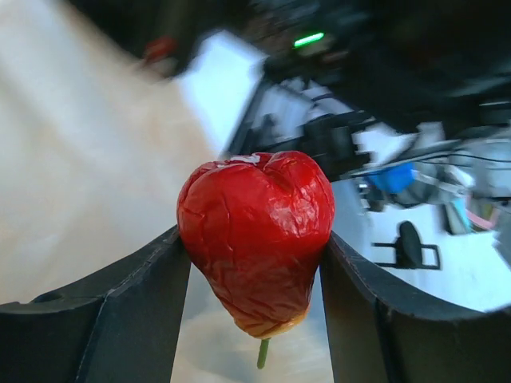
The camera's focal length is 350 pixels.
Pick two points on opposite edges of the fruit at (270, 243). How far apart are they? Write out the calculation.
True span: about 4.9 cm
Edge pixels: (191, 260), (330, 231)
Apparent span = sqrt((330 - 191)^2 + (260 - 231)^2) = 142 px
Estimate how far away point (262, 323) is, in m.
0.14
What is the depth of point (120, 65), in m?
0.30
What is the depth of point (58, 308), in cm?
6.2
